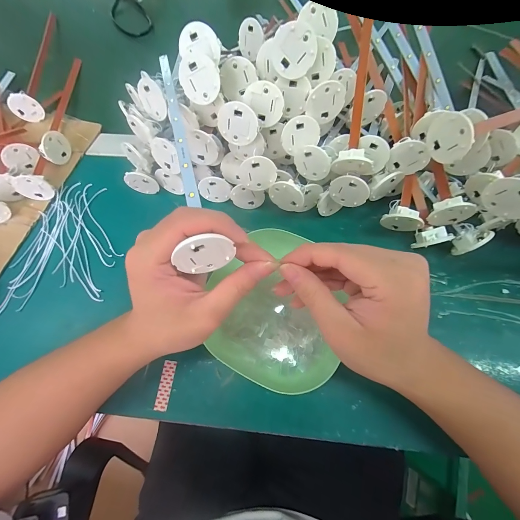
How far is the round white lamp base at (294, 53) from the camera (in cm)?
22.6
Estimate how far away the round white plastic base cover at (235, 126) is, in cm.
24.4
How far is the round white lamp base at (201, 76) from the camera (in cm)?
23.5
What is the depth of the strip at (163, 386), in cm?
25.5
